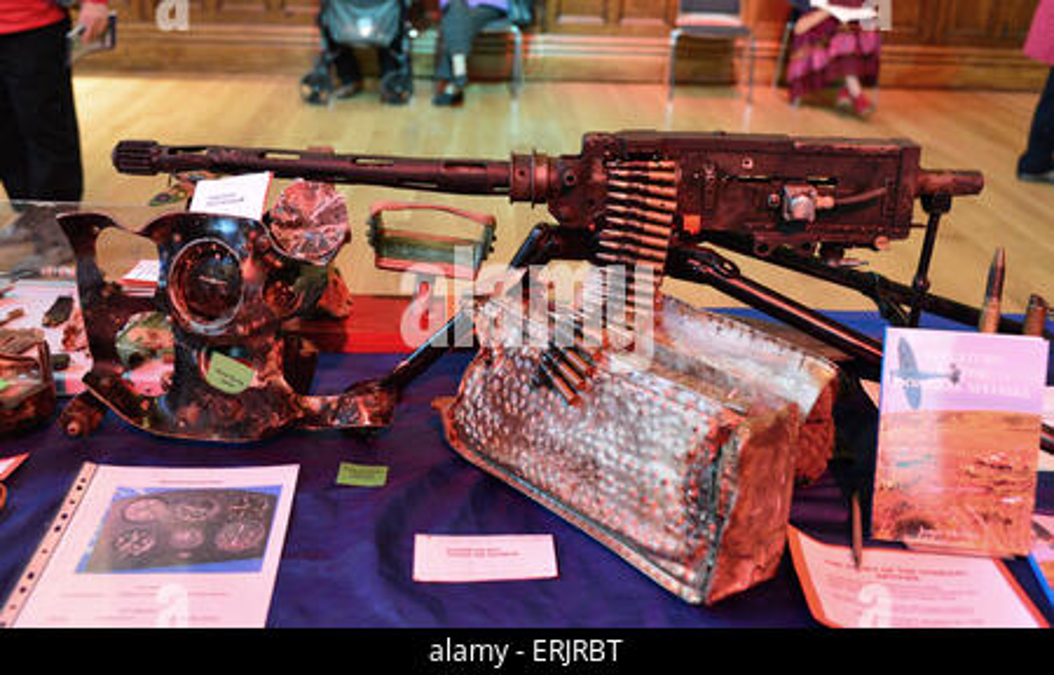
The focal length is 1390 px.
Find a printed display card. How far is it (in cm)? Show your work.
Position in the image: (907, 589)
Endpoints: (797, 573), (1038, 610)
Size in the image = √((1038 - 797)² + (610 - 573)²) = 244 px
Physical size ≈ 24.2 cm
Depth = focal length × physical size / size in the image = 1390 × 24.2 / 244 = 137.9 cm
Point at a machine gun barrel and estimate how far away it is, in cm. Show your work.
Position in the image: (319, 165)
Endpoints: (113, 155), (507, 179)
Size in the image = √((507 - 113)² + (179 - 155)²) = 395 px
Physical size ≈ 43.2 cm
Depth = focal length × physical size / size in the image = 1390 × 43.2 / 395 = 152.0 cm
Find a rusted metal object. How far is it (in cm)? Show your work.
Position in the image: (652, 444)
Endpoints: (436, 401), (792, 476)
Size in the image = √((792 - 436)² + (476 - 401)²) = 364 px
Physical size ≈ 35.8 cm
Depth = focal length × physical size / size in the image = 1390 × 35.8 / 364 = 136.7 cm
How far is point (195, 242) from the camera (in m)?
1.49
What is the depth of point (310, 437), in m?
1.59
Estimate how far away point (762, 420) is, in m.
1.30
